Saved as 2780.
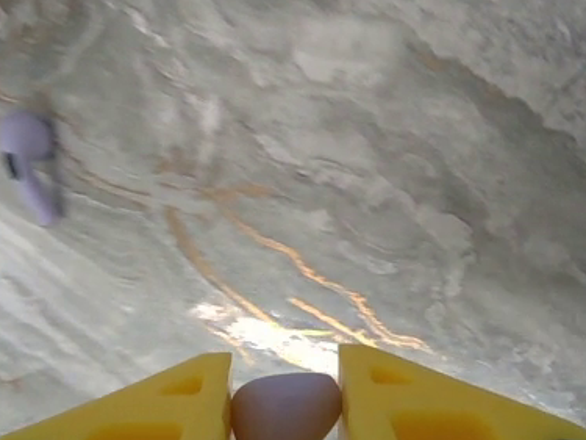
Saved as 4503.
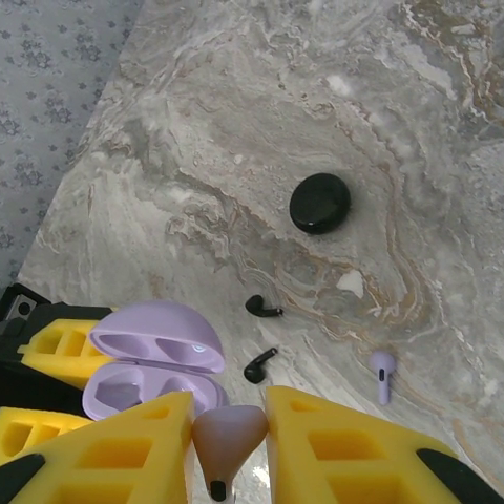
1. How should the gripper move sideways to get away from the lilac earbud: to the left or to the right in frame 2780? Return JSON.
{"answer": "right"}
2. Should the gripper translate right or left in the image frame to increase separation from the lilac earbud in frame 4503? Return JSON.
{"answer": "left"}
